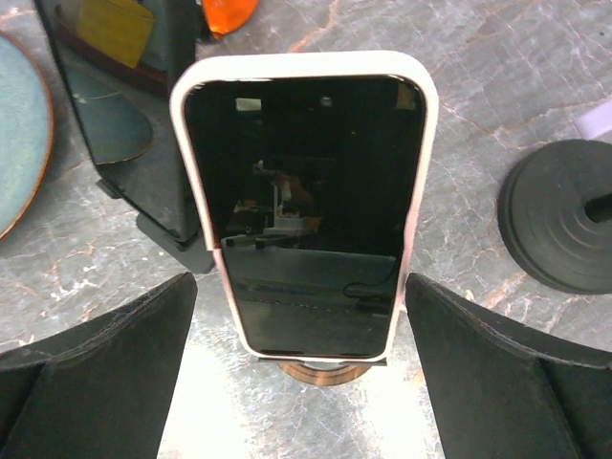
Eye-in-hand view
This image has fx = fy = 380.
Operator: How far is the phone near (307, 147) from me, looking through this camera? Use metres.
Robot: 0.113 metres
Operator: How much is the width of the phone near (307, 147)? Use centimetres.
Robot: 7.5 centimetres
